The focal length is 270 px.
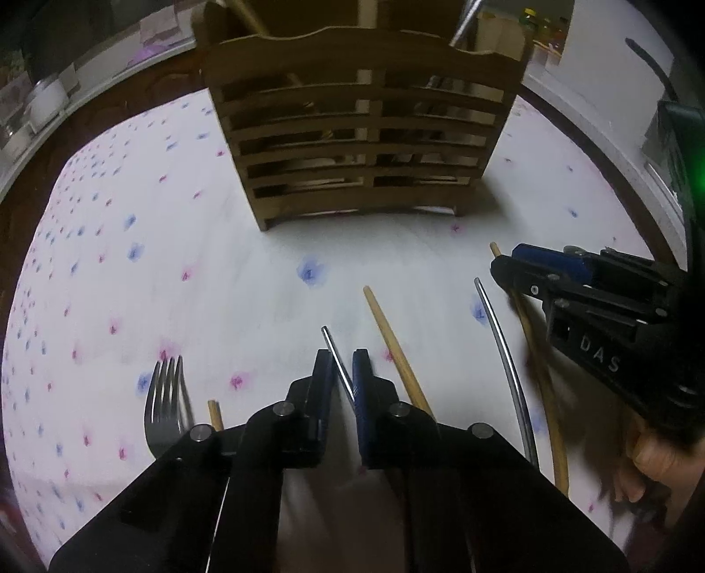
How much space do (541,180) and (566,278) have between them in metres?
0.177

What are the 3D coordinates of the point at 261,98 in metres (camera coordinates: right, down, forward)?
(-0.033, -0.081, 0.091)

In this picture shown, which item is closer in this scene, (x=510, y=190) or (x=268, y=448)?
(x=268, y=448)

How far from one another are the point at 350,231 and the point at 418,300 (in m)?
0.059

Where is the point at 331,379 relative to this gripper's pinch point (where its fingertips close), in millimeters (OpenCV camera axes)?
(-3, 1, -24)

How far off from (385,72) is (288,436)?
0.139m

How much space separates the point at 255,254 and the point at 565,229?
9.69 inches

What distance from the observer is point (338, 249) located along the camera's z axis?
0.156 meters

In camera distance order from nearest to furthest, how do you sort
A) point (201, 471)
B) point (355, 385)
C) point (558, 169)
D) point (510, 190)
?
1. point (201, 471)
2. point (355, 385)
3. point (510, 190)
4. point (558, 169)

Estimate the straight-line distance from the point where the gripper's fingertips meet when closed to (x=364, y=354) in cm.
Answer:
1.5

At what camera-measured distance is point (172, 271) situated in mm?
149

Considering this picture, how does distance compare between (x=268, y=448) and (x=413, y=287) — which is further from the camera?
(x=413, y=287)

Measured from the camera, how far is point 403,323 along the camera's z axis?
0.443 ft

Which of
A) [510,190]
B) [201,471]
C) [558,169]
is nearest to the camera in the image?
[201,471]

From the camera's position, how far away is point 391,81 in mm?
90

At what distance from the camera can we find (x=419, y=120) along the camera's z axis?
0.109m

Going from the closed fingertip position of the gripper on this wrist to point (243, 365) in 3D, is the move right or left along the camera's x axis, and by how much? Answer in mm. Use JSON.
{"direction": "left", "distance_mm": 47}

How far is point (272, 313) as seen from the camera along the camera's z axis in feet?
0.451

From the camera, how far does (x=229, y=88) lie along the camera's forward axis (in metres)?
0.083

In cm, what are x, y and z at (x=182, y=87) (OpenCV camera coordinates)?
(-62.3, -80.5, 71.9)

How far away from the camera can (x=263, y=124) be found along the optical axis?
10.3 cm

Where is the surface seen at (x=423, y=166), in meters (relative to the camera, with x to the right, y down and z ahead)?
(0.047, -0.068, 0.135)

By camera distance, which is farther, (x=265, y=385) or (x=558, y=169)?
(x=558, y=169)

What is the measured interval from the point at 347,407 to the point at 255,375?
4.6 cm

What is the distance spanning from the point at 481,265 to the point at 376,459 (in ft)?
0.433

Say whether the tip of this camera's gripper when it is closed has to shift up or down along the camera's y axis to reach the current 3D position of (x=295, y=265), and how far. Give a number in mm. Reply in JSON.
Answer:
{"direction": "up", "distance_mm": 48}

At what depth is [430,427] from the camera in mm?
71
